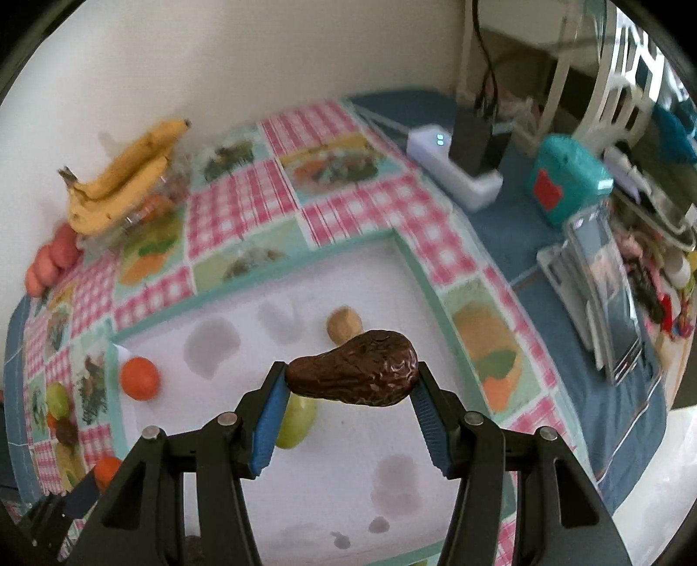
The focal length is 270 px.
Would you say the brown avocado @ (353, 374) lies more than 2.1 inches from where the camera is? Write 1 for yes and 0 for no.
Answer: 1
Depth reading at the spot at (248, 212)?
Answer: 9.8 inches.
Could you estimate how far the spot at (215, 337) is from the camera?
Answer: 8.0 inches.
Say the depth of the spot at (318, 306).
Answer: 8.1 inches.
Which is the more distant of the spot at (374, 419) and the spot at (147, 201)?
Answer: The spot at (147, 201).
